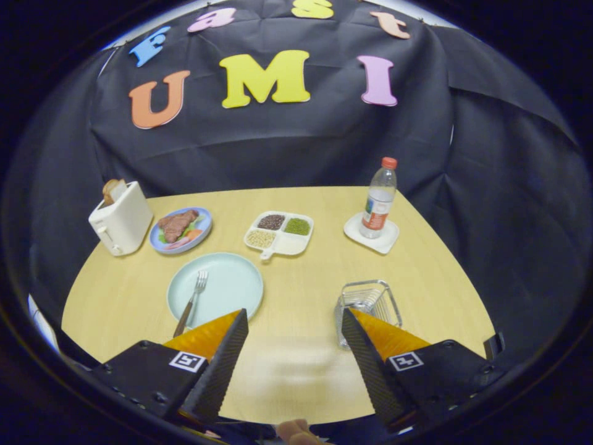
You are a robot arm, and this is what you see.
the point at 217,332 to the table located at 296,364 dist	22.7 cm
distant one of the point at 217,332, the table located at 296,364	the table located at 296,364
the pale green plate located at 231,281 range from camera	38.1 cm
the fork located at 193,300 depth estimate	32.2 cm
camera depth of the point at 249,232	50.7 cm
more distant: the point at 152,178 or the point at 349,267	the point at 152,178
